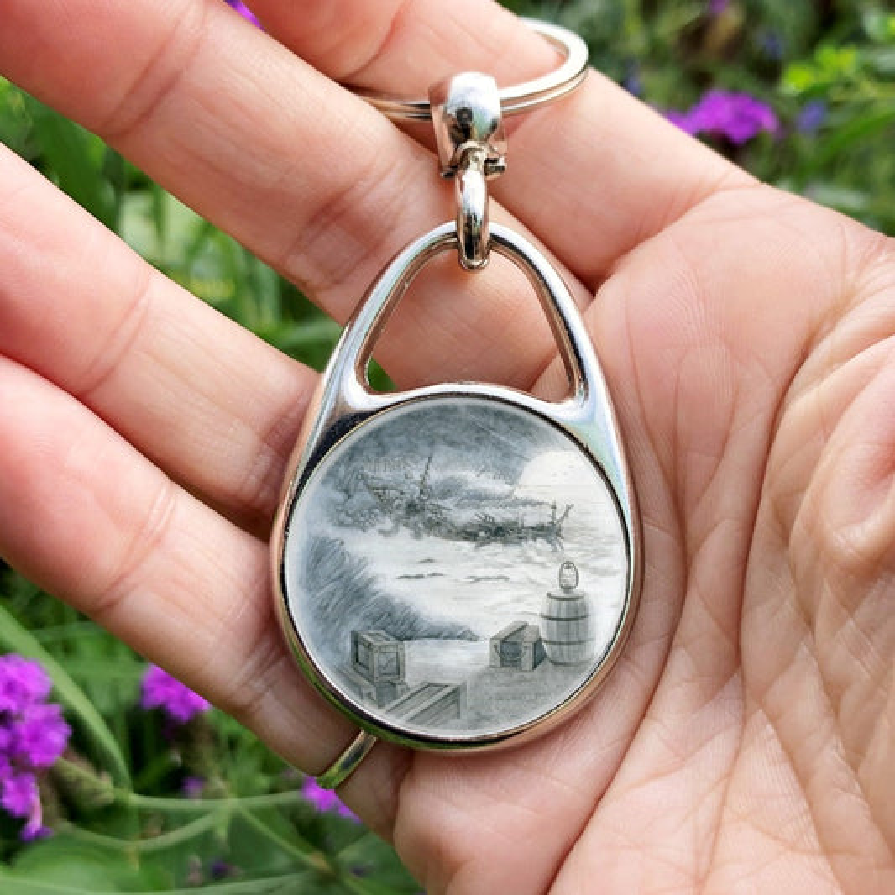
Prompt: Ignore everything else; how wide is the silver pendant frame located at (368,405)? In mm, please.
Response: approx. 35 millimeters

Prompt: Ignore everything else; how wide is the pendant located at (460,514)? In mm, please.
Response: approx. 37 millimeters

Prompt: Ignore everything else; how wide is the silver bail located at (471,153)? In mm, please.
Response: approx. 7 millimeters

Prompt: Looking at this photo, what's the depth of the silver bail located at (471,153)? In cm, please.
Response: approx. 19.4 centimeters

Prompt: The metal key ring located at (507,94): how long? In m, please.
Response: approx. 0.024 meters

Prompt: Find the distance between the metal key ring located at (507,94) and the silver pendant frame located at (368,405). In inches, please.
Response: approx. 1.5 inches

